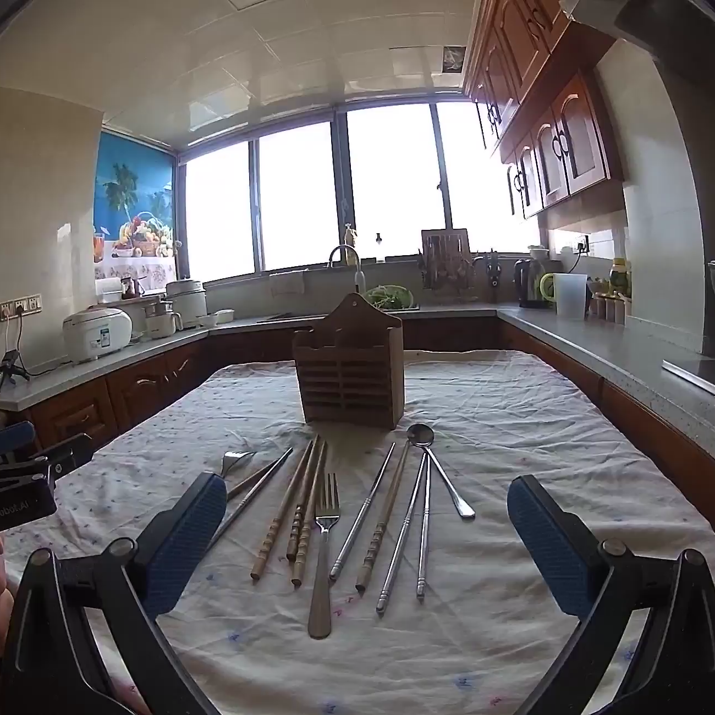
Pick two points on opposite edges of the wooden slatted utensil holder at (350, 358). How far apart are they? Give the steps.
Real size ≈ 19.3 cm
Opposite edges: (348, 294), (348, 422)
Apparent size = 422 - 294 = 128 px
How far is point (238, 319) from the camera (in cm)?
204.1
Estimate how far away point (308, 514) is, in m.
0.292
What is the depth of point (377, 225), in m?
2.060
